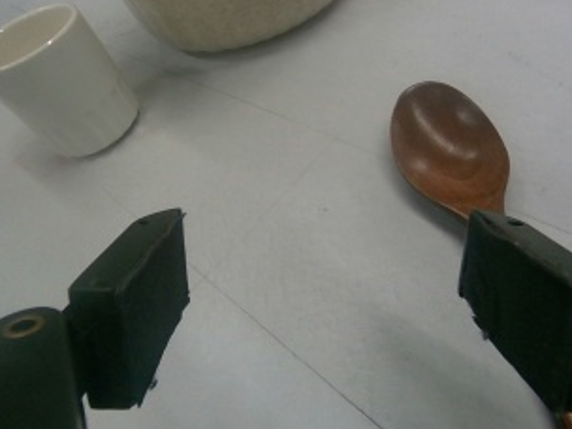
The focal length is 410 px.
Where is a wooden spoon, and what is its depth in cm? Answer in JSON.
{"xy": [450, 151], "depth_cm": 16.0}
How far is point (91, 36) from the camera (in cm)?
22.4
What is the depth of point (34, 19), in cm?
23.7
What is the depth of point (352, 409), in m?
0.13
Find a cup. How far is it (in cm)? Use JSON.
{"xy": [42, 61], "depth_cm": 20.2}
